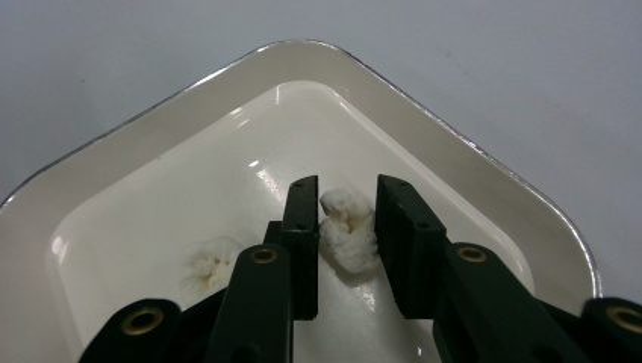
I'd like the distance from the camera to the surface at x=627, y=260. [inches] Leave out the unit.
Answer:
4.1
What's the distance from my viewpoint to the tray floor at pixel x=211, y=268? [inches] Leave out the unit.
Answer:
4.4
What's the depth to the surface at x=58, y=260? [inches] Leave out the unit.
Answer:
4.7
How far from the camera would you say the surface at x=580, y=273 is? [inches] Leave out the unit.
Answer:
3.5
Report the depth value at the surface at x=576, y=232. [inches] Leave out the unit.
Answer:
3.6
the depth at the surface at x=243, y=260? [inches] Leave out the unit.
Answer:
2.6
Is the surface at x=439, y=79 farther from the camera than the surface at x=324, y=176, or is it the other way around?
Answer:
surface at x=439, y=79
